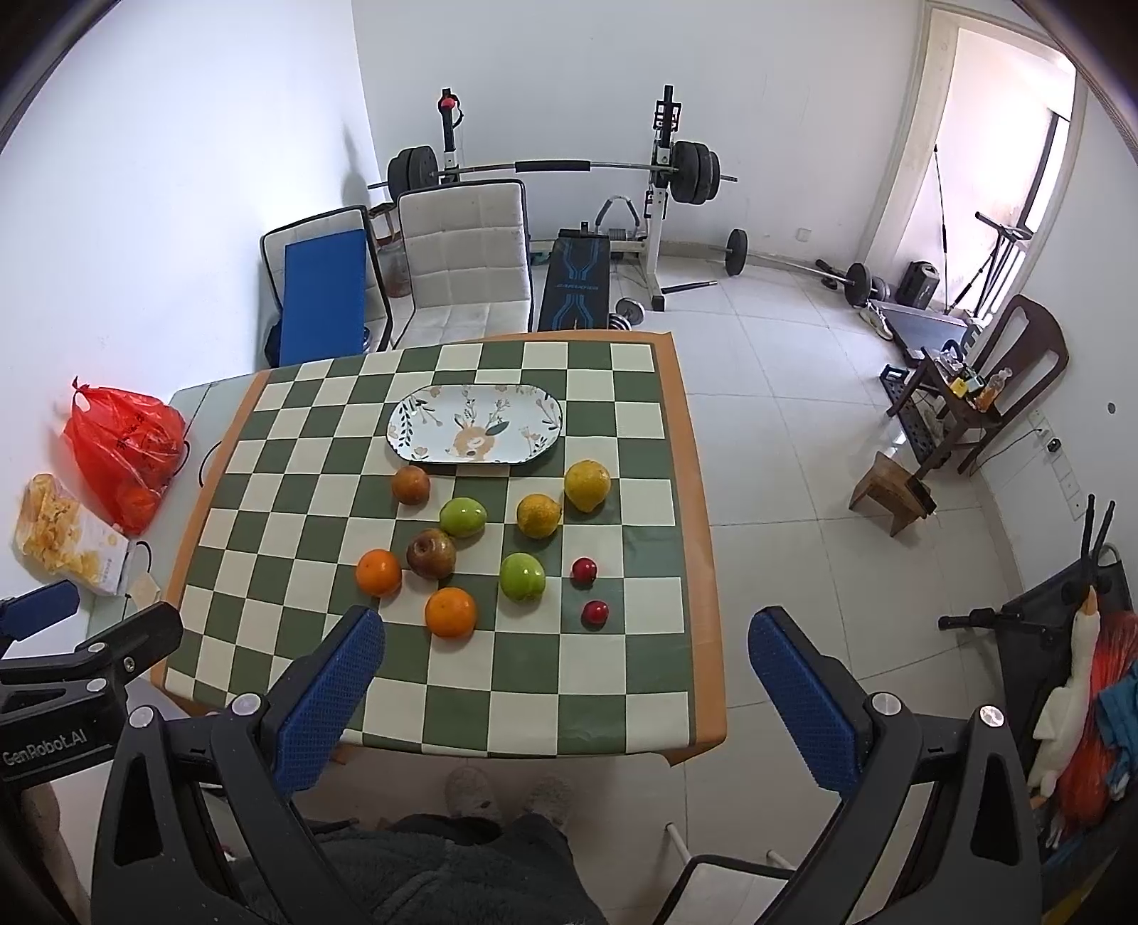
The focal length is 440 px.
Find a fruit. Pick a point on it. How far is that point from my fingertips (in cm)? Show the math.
Where the fingertips would meet: at (568, 603), depth ≈ 12.9 cm
Fruit: at (432, 551), depth ≈ 52.6 cm
Forward = object depth - fingertip depth = 52.6 - 12.9 = 39.7 cm
Right of the fingertips ≈ -16.6 cm
Down from the fingertips ≈ 4.9 cm
Straight-line distance = √(forward² + right² + down²) = √(39.7² + (-16.6)² + 4.9²) = 43.3 cm
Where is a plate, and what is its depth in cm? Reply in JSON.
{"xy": [480, 422], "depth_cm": 69.5}
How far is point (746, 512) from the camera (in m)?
1.45
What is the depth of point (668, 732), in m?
0.45
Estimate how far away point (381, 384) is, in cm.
76.3
